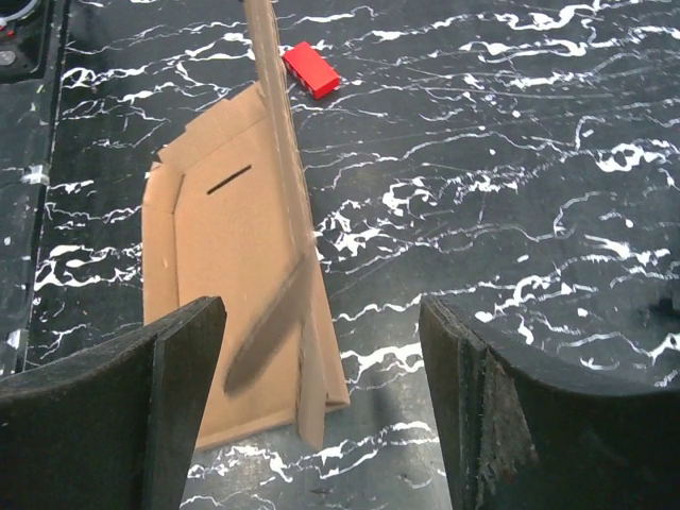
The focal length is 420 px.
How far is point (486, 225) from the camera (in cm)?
34.9
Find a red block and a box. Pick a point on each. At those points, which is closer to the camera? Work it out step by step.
Red block: at (308, 66), depth ≈ 40.1 cm
Box: at (227, 233), depth ≈ 32.2 cm
Compare the depths: 32.2 < 40.1
Answer: box
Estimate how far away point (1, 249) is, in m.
0.373
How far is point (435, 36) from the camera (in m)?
0.423
